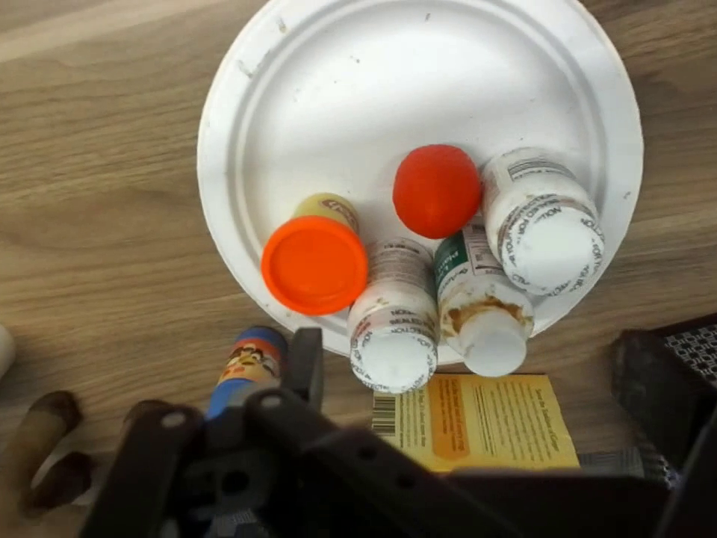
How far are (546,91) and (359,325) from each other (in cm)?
14.3

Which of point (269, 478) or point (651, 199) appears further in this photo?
point (651, 199)

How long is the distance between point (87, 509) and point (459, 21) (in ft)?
1.08

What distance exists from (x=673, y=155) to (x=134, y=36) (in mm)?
273

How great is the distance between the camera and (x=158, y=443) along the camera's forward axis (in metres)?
0.10

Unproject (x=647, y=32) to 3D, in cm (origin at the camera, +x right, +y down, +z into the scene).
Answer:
(13.3, -10.9, 25.0)

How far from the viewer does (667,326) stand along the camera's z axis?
0.32 meters

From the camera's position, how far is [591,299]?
31.8 centimetres

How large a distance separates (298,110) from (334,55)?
3.3 cm

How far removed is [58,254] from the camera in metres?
0.33

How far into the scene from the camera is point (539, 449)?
0.955ft

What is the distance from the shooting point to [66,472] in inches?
15.55

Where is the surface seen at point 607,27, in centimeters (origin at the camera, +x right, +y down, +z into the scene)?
(11.4, -11.1, 25.0)

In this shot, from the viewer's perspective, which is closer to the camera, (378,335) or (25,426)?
(378,335)

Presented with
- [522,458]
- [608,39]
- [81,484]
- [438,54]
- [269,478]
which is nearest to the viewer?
[269,478]

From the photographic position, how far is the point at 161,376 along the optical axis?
0.37 metres

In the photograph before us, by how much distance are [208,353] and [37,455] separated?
0.12 m

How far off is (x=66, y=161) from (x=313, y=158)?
13.5 cm

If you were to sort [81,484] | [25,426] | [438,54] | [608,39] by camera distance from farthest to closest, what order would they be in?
1. [81,484]
2. [25,426]
3. [438,54]
4. [608,39]

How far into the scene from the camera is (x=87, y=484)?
409 millimetres

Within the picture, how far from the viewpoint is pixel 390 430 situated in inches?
12.09

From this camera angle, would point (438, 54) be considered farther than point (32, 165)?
No

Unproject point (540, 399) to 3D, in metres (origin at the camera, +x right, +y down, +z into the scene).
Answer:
(0.108, 0.078, 0.324)
